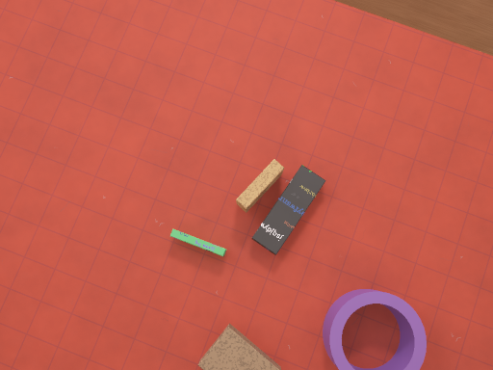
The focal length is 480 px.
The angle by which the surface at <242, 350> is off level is 0 degrees.
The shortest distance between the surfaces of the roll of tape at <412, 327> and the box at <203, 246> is 13.5 centimetres.
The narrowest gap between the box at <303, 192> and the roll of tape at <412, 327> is 8.6 centimetres.
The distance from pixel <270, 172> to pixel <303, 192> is 4.9 centimetres.
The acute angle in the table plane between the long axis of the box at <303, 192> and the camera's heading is 35 degrees.
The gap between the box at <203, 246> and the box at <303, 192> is 3.1 centimetres.
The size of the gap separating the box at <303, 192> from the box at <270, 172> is 1.3 centimetres.
